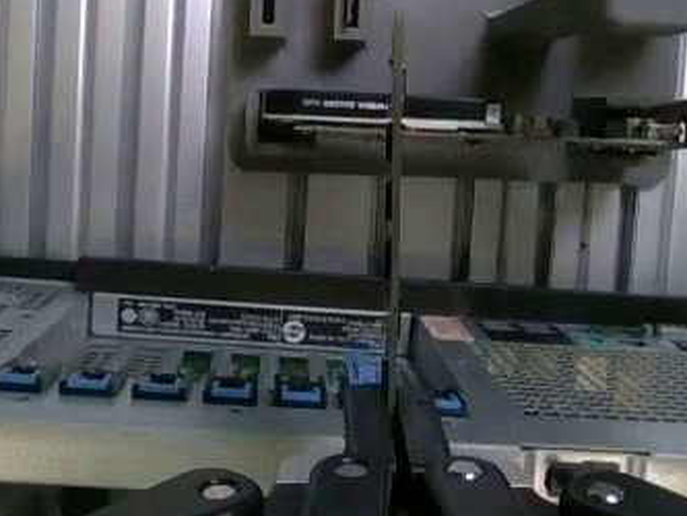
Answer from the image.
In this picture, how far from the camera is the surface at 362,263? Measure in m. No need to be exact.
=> roughly 0.39 meters
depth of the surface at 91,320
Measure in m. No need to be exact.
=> roughly 0.37 meters
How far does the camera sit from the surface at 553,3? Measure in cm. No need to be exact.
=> roughly 28 centimeters
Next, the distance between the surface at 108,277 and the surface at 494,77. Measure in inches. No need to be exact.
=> roughly 8 inches
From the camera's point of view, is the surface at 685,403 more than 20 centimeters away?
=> yes
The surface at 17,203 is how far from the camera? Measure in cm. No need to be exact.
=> roughly 37 centimeters
